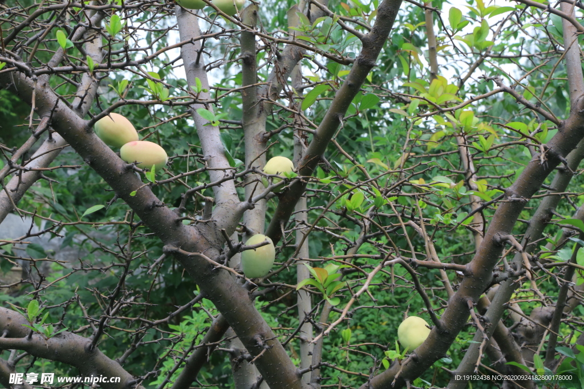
I need the width of the pale green fruit at <144, 154>. (Unit: mm)
Approximately 54mm
Longest side of the pale green fruit at <144, 154> — how long? (Unit: mm)
Approximately 93mm
What is the depth value of the pale green fruit at <144, 154>? (Unit: mm)
Approximately 1118mm
